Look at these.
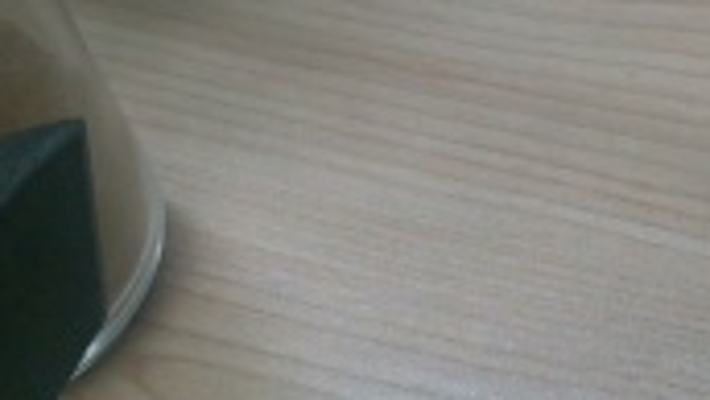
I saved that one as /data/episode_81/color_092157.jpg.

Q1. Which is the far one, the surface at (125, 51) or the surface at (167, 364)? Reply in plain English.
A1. The surface at (125, 51) sits farther back.

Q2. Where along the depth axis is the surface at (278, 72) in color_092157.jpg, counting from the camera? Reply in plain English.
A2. The camera is 13.2cm from the surface at (278, 72) in color_092157.jpg.

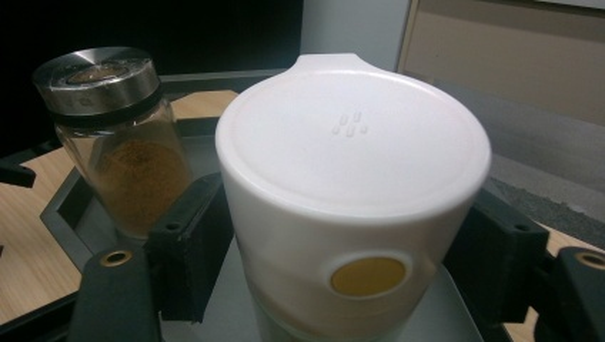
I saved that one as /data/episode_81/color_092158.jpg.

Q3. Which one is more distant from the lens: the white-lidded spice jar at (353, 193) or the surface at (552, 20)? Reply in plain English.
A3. The surface at (552, 20), by depth.

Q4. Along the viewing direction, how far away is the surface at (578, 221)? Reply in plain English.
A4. The surface at (578, 221) sits about 126.9cm away.

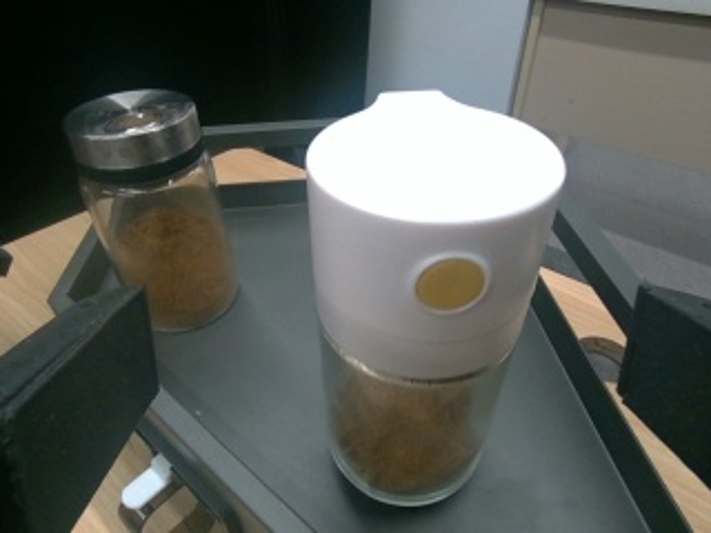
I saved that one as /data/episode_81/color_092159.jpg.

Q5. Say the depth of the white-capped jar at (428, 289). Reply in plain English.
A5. 10.3cm or so.

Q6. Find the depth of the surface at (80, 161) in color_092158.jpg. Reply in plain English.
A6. 16.3cm, roughly.

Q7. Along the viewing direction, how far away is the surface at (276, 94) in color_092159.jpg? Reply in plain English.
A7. Somewhere near 130.7cm.

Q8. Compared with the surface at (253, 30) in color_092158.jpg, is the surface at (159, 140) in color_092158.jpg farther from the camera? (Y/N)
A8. N

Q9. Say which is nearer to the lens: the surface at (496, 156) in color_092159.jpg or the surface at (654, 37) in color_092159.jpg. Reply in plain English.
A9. The surface at (496, 156) in color_092159.jpg is in front.

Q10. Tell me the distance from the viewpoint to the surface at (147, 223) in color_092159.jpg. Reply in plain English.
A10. Its depth is about 20.6cm.

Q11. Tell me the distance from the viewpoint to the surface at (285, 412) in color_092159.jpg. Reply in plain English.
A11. 21.1cm, roughly.

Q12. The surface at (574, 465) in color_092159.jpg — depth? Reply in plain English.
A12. Somewhere near 19.6cm.

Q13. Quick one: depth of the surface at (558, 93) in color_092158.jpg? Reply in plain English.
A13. Its depth is about 116.8cm.

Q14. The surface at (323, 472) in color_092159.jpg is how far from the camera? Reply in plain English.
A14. Close to 19.0cm.

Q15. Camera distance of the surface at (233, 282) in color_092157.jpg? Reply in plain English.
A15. Its depth is about 11.3cm.

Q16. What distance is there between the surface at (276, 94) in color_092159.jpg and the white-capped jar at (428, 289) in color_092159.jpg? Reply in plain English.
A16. Straight line: 131.4cm.

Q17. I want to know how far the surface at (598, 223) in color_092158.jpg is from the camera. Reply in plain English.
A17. That's 126.6cm.

